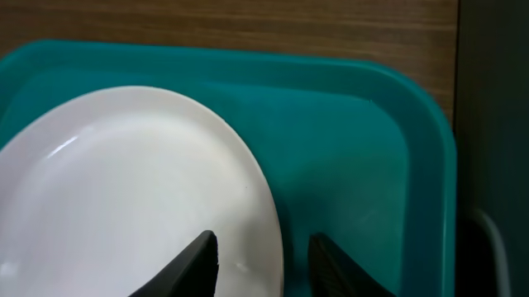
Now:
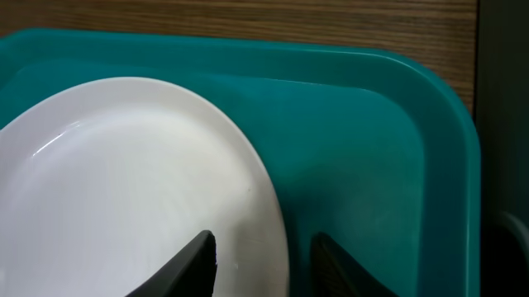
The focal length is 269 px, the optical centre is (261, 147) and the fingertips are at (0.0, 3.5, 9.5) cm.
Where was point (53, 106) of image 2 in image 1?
[62, 115]
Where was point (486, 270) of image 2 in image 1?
[461, 261]
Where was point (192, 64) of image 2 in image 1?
[193, 73]
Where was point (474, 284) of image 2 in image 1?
[449, 274]
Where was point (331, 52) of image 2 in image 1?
[323, 63]
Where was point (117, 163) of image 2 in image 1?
[124, 167]
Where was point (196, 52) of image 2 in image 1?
[197, 62]
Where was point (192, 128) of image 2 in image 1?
[194, 134]
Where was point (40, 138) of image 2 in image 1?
[51, 144]
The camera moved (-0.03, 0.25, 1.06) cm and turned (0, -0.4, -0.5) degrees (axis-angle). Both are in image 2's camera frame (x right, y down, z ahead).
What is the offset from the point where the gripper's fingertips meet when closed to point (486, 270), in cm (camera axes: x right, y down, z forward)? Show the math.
Match in image 1: (461, 261)
Lens distortion: small
With the camera's turn undone = (461, 261) rotated by (0, 0.4, 0.5) degrees = (463, 263)
Shift in x = 463 - 486 = -23 px
Pixels from centre = 463 - 261 = 202 px
Depth = (focal length * move right - pixels from centre * move ahead) / shift = (269 * (-0.03) - 202 * 1.06) / (-23) = (-8.07 - 214.12) / (-23) = -222.19 / (-23) = 9.7 cm
Right of the camera = (x - centre x) * depth / focal length = (486 - 261) * 9.7 / 269 = 8.1 cm
Down from the camera = (y - centre y) * depth / focal length = (270 - 147) * 9.7 / 269 = 4.4 cm
Offset = (right, down, depth) - fingertips = (8.1, 4.4, 9.7) - (0.0, 3.5, 9.5) = (8.1, 0.9, 0.2) cm
Between the fingers? no
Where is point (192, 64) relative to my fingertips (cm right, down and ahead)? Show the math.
Match in image 1: (193, 73)
Lens distortion: small, but there's too little parallax to triangulate reliably
Estimated depth: about 15.9 cm
Right of the camera = (x - centre x) * depth / focal length = (192 - 261) * 15.9 / 269 = -4.1 cm
Down from the camera = (y - centre y) * depth / focal length = (64 - 147) * 15.9 / 269 = -4.9 cm
Offset = (right, down, depth) - fingertips = (-4.1, -4.9, 15.9) - (0.0, 3.5, 9.5) = (-4.1, -8.4, 6.4) cm
Between the fingers? no
